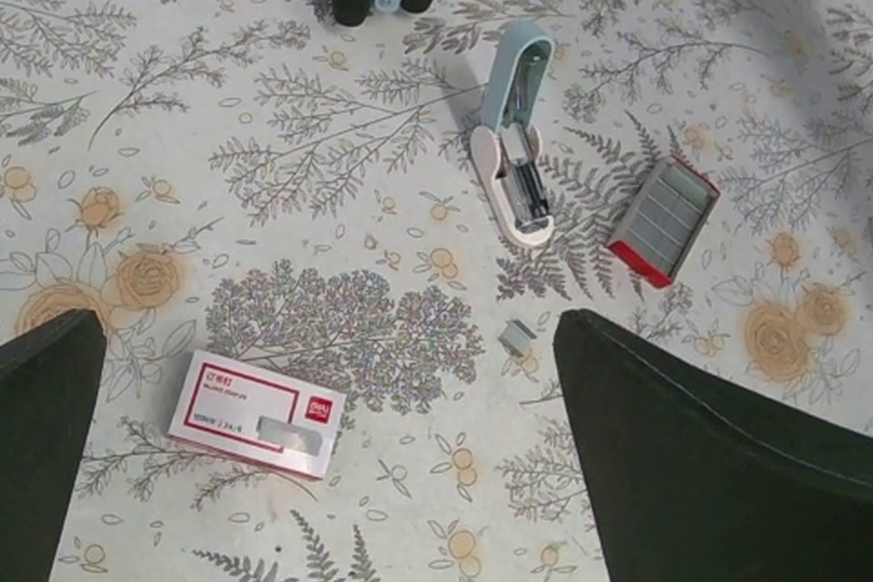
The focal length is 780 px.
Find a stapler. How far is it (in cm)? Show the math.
Pixel: (503, 138)
Edge pixels: (511, 22), (511, 242)
Size in the image = 242 - 22 = 220 px
Real size: about 10.8 cm
Depth = focal length * real size / size in the image = 780 * 10.8 / 220 = 38.3 cm
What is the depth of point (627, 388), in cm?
11.4
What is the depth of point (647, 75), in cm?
46.1
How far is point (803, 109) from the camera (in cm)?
48.4
